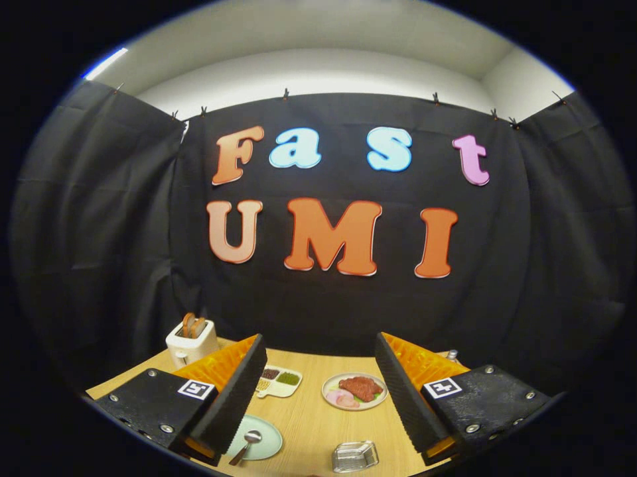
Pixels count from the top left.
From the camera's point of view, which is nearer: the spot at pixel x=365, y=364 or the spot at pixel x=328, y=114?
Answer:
The spot at pixel x=365, y=364.
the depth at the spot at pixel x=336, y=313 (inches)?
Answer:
32.8 inches.
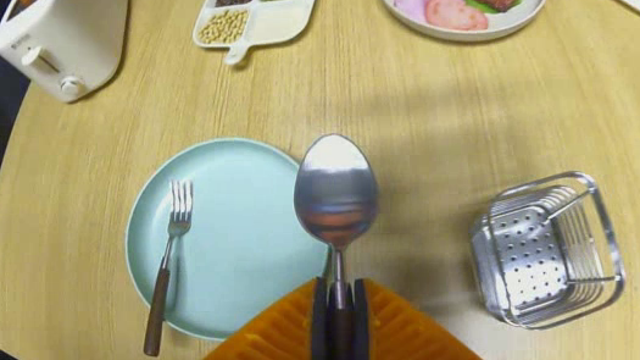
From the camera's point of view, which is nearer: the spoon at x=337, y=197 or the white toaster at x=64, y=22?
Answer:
The spoon.
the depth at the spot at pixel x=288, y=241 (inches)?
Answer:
13.9 inches.
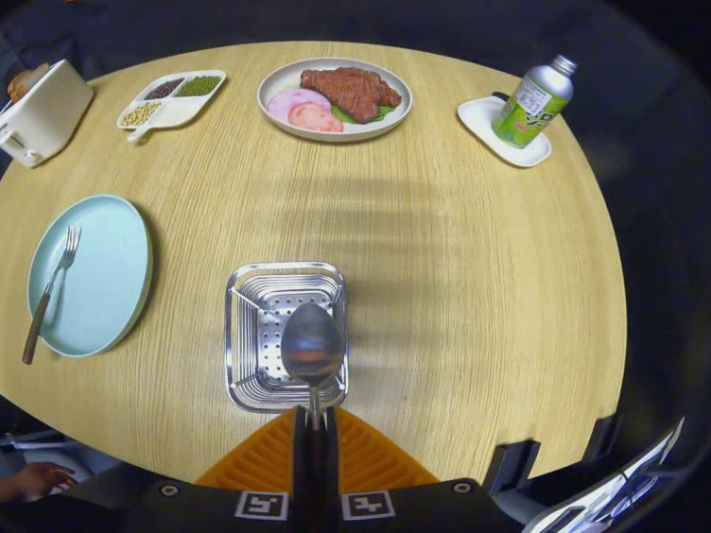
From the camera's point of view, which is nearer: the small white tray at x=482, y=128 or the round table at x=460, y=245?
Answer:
The round table.
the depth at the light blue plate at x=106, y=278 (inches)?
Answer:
10.5 inches.
